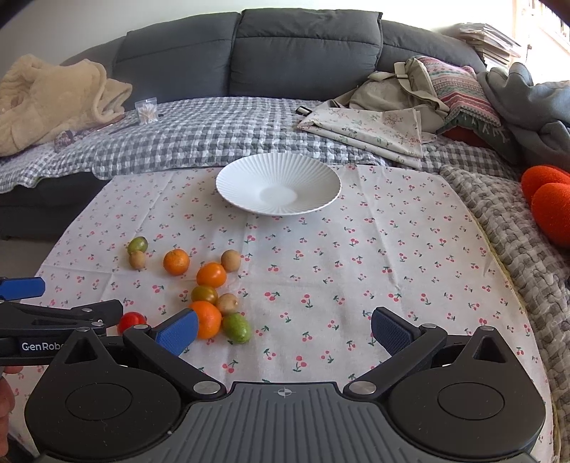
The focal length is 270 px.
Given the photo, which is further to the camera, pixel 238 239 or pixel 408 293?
pixel 238 239

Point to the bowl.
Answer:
(278,183)

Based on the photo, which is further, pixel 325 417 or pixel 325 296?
pixel 325 296

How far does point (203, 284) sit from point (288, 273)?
0.109 metres

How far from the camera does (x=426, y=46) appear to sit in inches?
29.92

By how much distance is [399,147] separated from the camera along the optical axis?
548 millimetres

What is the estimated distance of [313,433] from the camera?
4.3 centimetres

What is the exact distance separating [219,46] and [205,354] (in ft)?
3.669

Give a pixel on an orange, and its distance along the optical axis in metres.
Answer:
(206, 318), 0.260 metres

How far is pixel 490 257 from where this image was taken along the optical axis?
34.1 cm

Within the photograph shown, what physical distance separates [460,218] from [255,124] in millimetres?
516

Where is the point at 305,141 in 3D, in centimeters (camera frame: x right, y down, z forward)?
(4.3, -23.7, 56.7)

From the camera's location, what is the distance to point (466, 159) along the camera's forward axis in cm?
55.2

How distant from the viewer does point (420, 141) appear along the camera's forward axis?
555 millimetres

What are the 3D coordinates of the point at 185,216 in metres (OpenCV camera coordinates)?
(-0.176, -0.053, 0.441)

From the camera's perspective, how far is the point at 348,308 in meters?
0.303

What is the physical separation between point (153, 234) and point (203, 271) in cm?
15.8

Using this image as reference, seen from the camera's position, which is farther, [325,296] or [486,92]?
[486,92]

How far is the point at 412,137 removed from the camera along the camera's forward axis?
574mm
